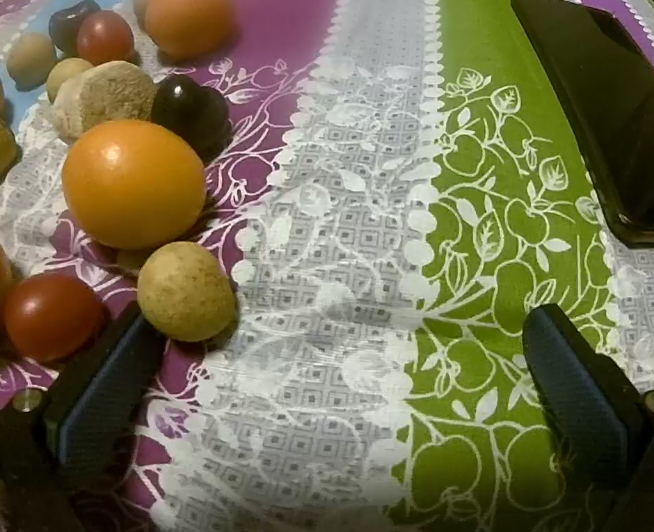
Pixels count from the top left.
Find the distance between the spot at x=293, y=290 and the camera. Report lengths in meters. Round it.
0.11
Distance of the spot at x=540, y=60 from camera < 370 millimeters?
Yes
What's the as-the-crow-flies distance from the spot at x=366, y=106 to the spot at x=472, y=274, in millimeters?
71
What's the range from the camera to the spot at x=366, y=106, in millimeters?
142
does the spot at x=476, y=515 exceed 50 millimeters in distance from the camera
Yes
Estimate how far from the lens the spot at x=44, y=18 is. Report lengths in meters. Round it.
0.18
